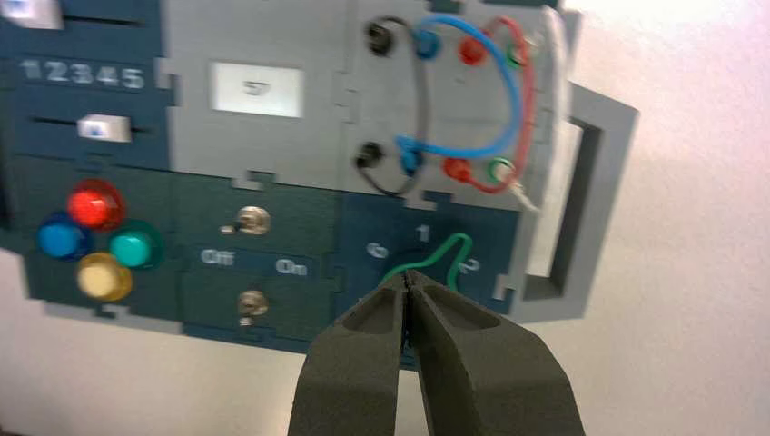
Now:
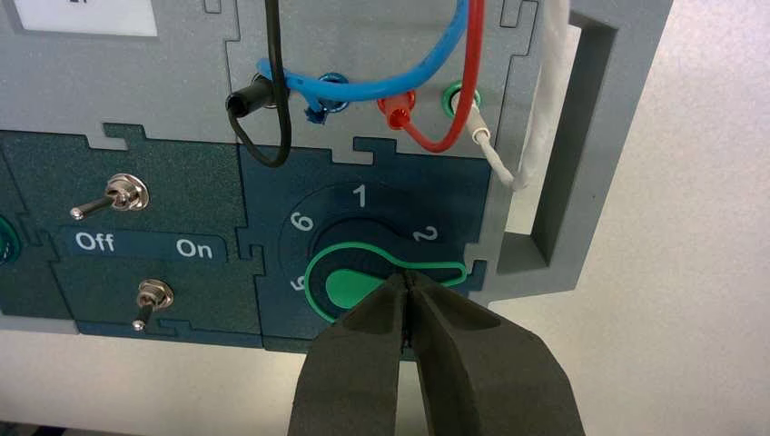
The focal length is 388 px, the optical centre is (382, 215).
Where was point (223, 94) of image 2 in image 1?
[339, 156]
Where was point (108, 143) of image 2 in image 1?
[248, 184]
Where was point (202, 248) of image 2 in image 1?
[298, 267]
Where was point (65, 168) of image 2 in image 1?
[212, 200]
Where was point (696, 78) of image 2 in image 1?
[673, 166]
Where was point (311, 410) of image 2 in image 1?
on the gripper
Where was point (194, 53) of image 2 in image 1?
[322, 129]
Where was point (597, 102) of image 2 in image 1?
[594, 176]
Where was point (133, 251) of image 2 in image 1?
[244, 266]
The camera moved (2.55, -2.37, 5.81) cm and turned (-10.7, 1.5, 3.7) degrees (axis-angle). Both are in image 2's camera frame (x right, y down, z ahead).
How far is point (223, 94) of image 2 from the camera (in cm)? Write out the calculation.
In image 1: (339, 156)
Lens distortion: small
Without the rotation = (339, 156) rotated by (10.7, -1.5, -3.7) degrees = (320, 82)
Parallax in x = 320 - 223 = 97 px
Pixels from centre = 320 - 382 = -62 px
Depth = (focal length * move right - pixels from centre * move ahead) / parallax = (388 * 2.55 - (-62) * 5.81) / 97 = (989.4 - (-360.22)) / 97 = 1349.62 / 97 = 13.9 cm
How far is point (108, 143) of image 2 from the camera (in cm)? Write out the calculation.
In image 1: (248, 184)
Lens distortion: small
Without the rotation = (248, 184) rotated by (10.7, -1.5, -3.7) degrees = (228, 118)
Parallax in x = 228 - 108 = 120 px
Pixels from centre = 228 - 382 = -154 px
Depth = (focal length * move right - pixels from centre * move ahead) / parallax = (388 * 2.55 - (-154) * 5.81) / 120 = (989.4 - (-894.74)) / 120 = 1884.14 / 120 = 15.7 cm
